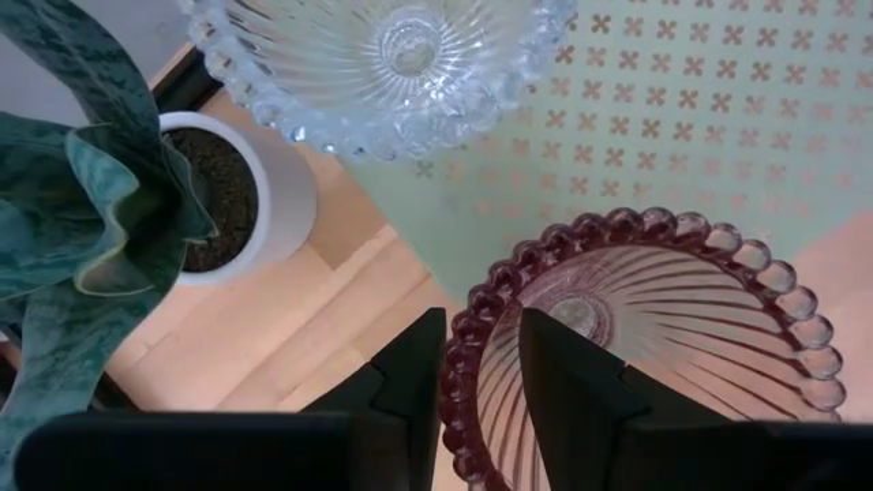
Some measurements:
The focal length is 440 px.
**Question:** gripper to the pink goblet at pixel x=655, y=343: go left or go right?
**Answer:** Right.

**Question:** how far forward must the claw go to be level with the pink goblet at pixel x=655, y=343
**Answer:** 9 millimetres.

